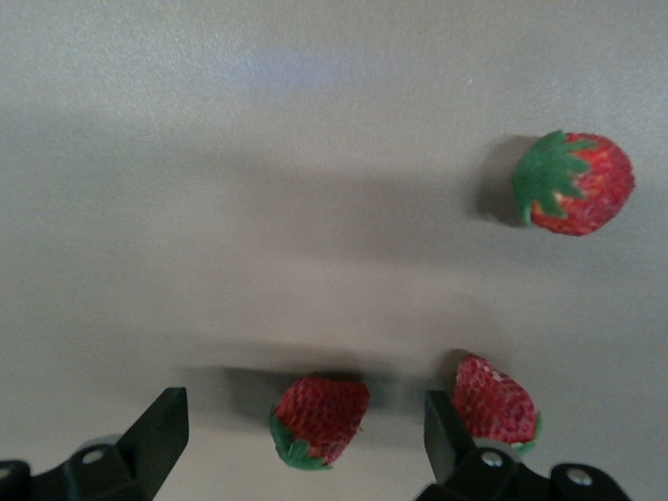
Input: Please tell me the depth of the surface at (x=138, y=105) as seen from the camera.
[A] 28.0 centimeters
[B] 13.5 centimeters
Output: [B]
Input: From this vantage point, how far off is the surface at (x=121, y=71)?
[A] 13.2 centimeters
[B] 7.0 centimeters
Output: [A]
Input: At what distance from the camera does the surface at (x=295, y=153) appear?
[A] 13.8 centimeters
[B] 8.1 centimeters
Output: [A]
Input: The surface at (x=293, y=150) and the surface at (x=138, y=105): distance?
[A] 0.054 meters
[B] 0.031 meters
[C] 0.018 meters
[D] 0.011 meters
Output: [A]
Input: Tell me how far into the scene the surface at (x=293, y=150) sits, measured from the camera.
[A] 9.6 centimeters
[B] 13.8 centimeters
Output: [B]
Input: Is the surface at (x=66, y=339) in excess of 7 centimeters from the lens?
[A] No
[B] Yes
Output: [B]
